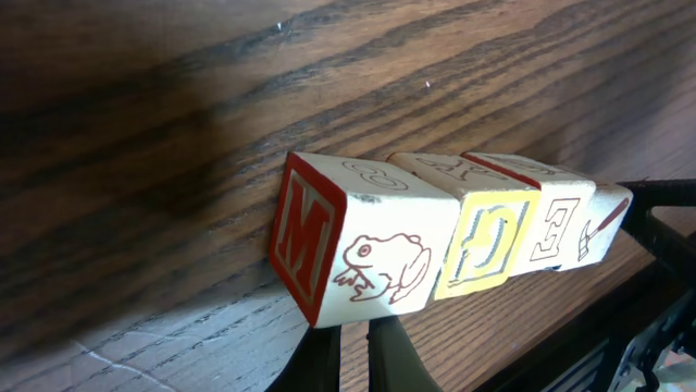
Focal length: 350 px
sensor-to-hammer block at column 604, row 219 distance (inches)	5
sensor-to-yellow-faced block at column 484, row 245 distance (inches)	3
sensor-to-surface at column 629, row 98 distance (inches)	6
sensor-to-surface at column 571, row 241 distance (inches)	4
